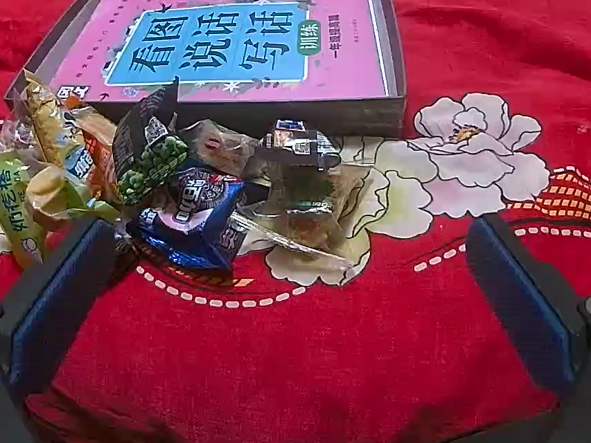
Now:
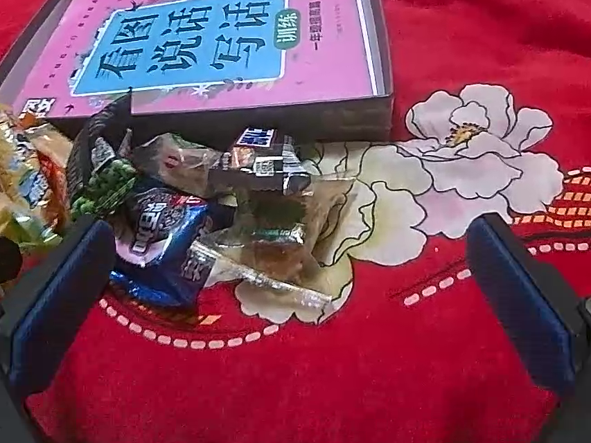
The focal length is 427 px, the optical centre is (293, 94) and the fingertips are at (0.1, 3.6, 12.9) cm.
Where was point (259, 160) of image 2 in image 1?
[297, 142]
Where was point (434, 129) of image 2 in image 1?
[439, 129]
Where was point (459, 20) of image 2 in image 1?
[464, 39]
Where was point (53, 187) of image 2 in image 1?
[96, 163]
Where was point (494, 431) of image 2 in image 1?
[494, 391]
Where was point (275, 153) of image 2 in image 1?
[310, 137]
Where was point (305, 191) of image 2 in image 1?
[334, 170]
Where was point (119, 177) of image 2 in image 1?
[171, 152]
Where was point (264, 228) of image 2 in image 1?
[298, 200]
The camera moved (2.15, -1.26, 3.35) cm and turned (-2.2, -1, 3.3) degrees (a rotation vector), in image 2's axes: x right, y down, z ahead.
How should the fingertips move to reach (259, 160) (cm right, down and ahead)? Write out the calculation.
In image 1: (297, 142)
Lens distortion: small
Corrected for the turn = (297, 142) rotated by (2.2, 1, -3.3) degrees = (307, 125)
Disparity in x = 307 - 259 = 48 px
Pixels from centre = 307 - 293 = 14 px
Depth = (focal length × move right - pixels from centre × move ahead) / disparity = (427 × 2.15 - 14 × 3.35) / 48 = (918.05 - 46.9) / 48 = 871.15 / 48 = 18.1 cm
Right of the camera = (x - centre x) × depth / focal length = (259 - 293) × 18.1 / 427 = -1.4 cm
Down from the camera = (y - centre y) × depth / focal length = (160 - 94) × 18.1 / 427 = 2.8 cm
Offset = (right, down, depth) - fingertips = (-1.4, 2.8, 18.1) - (0.1, 3.6, 12.9) = (-1.5, -0.8, 5.2) cm
Between the fingers? no
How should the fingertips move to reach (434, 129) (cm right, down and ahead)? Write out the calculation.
In image 1: (439, 129)
Lens distortion: small
Corrected for the turn = (439, 129) rotated by (2.2, 1, -3.3) degrees = (448, 104)
Disparity in y = 104 - 129 = -25 px
Pixels from centre = 104 - 94 = 10 px
Depth = (focal length × move down - pixels from centre × move ahead) / disparity = (427 × (-1.26) - 10 × 3.35) / (-25) = (-538.02 - 33.5) / (-25) = -571.52 / (-25) = 22.9 cm
Right of the camera ≈ 7.9 cm
Down from the camera ≈ 2.0 cm
Offset = (right, down, depth) - fingertips = (7.9, 2.0, 22.9) - (0.1, 3.6, 12.9) = (7.8, -1.6, 10.0) cm
Between the fingers? no
